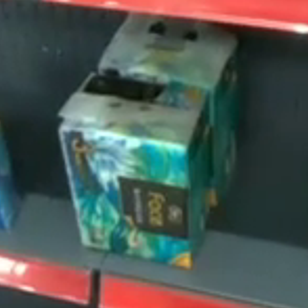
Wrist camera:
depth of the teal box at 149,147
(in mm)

Roughly 653 mm.

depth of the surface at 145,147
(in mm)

Roughly 654 mm.

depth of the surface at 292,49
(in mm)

Roughly 812 mm.

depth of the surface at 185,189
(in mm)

Roughly 675 mm.

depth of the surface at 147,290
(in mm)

Roughly 741 mm.

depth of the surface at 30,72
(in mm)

Roughly 947 mm.

